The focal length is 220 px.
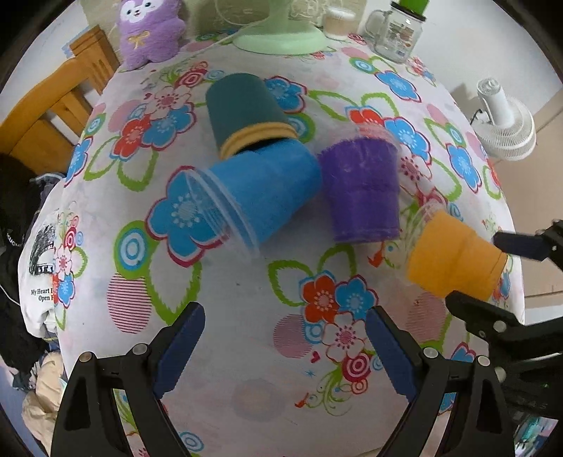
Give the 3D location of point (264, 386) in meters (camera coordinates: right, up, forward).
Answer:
(-0.015, -0.119, 0.153)

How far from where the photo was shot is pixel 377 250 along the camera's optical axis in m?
0.183

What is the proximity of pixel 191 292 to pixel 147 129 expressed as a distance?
0.207 meters

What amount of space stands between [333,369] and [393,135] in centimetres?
26.7

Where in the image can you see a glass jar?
(397, 31)

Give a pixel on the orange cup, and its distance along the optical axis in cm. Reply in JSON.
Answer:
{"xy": [454, 256], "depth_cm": 11.2}

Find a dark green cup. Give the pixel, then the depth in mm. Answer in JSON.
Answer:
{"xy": [243, 109], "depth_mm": 146}

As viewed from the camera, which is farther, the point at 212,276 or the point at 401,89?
the point at 401,89

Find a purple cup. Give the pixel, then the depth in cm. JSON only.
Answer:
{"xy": [362, 190], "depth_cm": 13.4}

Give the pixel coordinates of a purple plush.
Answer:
(147, 31)

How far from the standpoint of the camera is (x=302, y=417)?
14.7cm

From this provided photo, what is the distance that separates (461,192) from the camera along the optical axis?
0.209 meters

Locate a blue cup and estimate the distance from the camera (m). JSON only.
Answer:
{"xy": [260, 196], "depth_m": 0.123}

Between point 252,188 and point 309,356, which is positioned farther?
point 309,356

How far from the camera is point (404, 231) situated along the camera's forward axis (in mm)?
189

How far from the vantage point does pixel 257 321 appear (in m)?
0.165

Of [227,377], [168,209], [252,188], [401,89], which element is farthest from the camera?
[401,89]

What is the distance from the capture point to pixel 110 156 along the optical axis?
19.0cm

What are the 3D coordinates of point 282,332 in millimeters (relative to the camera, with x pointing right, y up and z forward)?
(-1, -70, 164)

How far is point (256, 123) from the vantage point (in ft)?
0.459

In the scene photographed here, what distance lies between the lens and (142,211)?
0.178 m

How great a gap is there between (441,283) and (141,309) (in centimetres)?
24.6

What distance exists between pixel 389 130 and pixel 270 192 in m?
0.200
